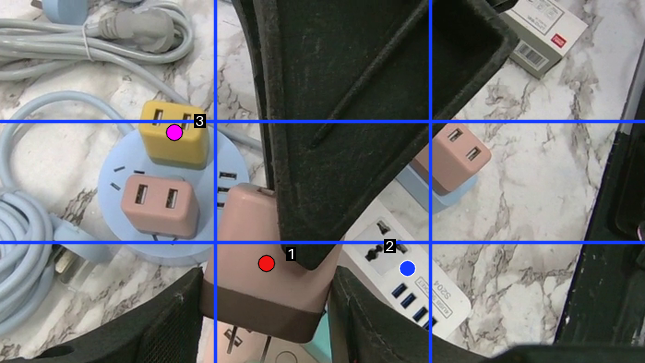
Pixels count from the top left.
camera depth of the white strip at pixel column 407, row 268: 11 inches
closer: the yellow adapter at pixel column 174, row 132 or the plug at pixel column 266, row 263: the plug
